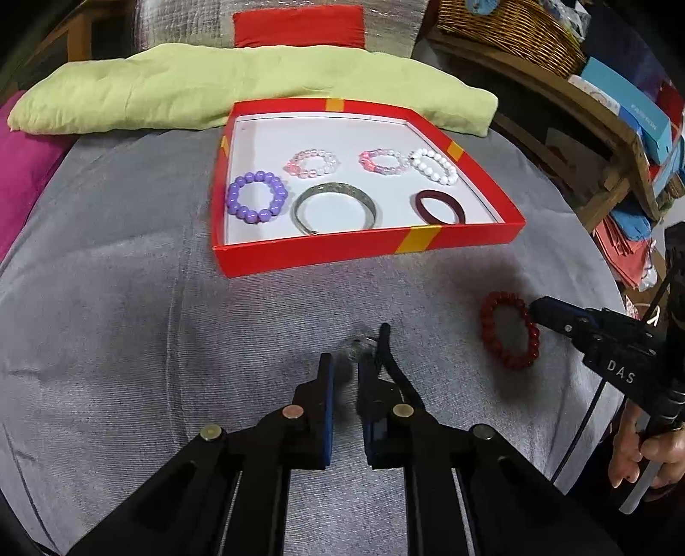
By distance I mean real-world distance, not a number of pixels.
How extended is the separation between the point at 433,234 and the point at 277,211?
115mm

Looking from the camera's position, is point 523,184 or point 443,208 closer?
point 443,208

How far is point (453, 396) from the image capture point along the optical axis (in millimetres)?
139

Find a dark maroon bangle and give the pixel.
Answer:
(441, 208)

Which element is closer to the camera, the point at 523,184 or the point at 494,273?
the point at 494,273

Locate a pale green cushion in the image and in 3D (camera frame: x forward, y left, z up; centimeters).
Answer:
(240, 86), at (24.9, 13.5, 27.6)

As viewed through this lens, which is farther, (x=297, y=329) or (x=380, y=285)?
(x=380, y=285)

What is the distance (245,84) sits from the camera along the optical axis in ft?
0.823

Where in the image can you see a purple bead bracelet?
(256, 197)

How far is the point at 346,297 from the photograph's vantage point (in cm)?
16.4

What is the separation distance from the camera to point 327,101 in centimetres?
29.3

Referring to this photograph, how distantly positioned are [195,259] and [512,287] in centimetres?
25.3

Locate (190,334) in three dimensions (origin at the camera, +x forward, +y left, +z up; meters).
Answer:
(0.136, 0.089, -0.024)

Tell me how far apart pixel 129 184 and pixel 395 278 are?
0.936 ft

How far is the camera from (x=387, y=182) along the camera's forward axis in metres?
0.232

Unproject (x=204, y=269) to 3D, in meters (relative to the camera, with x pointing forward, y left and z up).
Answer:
(0.161, 0.093, 0.016)

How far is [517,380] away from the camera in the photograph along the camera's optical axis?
0.150 m

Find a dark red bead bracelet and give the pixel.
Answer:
(509, 330)

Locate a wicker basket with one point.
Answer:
(509, 30)

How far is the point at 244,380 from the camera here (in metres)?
0.128

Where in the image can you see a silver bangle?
(335, 208)

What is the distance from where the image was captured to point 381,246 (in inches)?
6.91
